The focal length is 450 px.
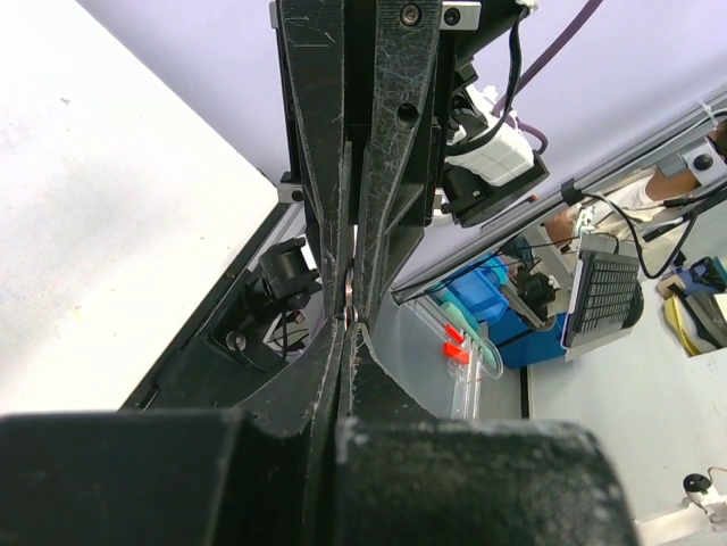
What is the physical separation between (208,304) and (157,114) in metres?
0.329

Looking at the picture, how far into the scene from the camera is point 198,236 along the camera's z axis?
26.08 inches

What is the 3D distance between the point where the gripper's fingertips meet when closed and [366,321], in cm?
0.7

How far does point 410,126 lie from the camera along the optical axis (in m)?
0.158

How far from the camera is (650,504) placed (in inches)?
75.47

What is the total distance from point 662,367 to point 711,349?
9.20 inches

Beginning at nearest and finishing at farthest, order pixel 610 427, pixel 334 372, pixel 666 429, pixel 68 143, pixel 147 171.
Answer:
pixel 334 372 → pixel 68 143 → pixel 147 171 → pixel 666 429 → pixel 610 427

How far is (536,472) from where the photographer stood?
0.031m

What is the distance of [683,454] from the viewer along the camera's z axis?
77.14 inches

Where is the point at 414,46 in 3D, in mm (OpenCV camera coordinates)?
(18, -79, 152)

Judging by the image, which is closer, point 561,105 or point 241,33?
point 561,105

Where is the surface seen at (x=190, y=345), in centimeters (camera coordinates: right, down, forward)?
(-22.2, 8.7, 57.8)

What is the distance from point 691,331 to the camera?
230.6cm

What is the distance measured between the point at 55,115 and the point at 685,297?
9.509ft

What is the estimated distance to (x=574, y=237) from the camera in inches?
30.56

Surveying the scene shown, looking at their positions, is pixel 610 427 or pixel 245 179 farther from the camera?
pixel 610 427

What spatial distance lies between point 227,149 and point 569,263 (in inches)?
25.82

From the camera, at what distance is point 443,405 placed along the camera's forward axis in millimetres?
900

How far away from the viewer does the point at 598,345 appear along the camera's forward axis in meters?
0.745

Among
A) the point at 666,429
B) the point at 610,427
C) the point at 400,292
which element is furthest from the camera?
the point at 610,427

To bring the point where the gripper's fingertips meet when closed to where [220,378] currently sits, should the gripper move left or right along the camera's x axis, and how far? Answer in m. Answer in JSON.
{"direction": "left", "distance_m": 0.179}

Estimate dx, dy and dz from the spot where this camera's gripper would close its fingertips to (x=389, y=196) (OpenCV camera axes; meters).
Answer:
(0.015, -0.046, 0.007)

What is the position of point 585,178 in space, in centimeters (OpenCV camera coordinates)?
(35.2, -15.7, 69.5)

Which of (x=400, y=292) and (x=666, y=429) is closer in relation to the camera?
(x=400, y=292)

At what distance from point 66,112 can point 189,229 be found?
0.220 m

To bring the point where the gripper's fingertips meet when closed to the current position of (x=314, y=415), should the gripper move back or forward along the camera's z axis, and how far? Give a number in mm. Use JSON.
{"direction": "back", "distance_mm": 75}

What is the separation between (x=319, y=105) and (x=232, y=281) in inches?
21.54
